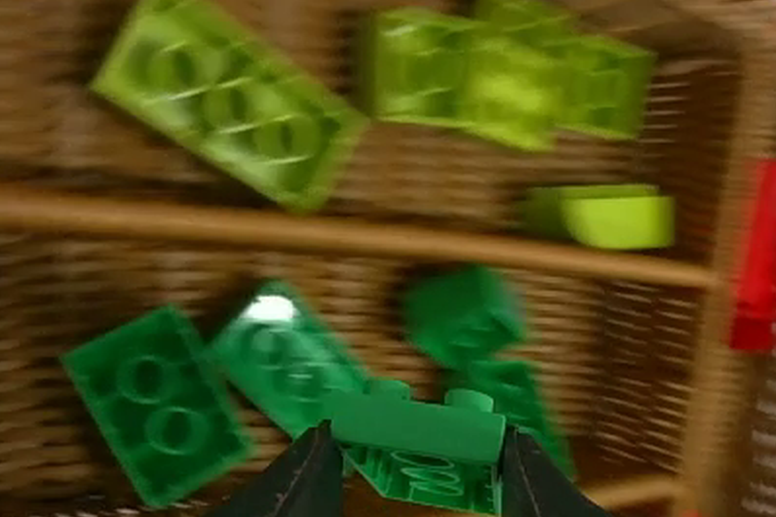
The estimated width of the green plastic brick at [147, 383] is 3.2 centimetres.
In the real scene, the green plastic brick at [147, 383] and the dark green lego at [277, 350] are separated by 4.1 centimetres, point to point.
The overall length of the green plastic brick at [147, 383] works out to 4.9 centimetres.
